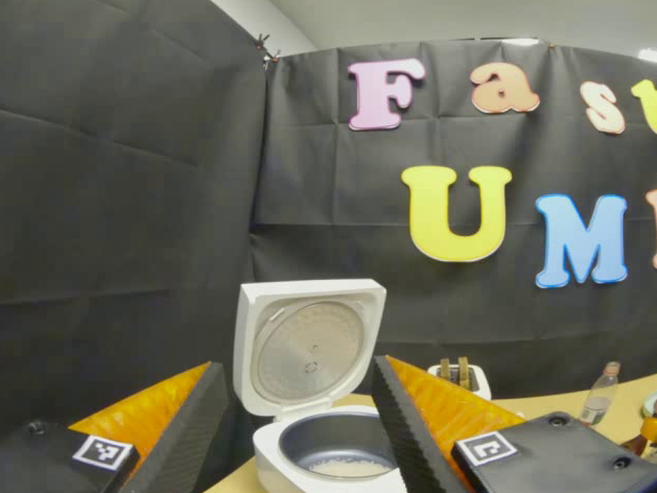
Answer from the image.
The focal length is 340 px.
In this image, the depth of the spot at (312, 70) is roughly 50.5 inches.
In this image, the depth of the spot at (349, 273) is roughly 42.6 inches.
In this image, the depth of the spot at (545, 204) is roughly 34.5 inches.
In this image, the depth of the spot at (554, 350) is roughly 32.8 inches.
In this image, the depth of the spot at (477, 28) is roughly 89.2 inches.
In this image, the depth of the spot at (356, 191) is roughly 43.9 inches.
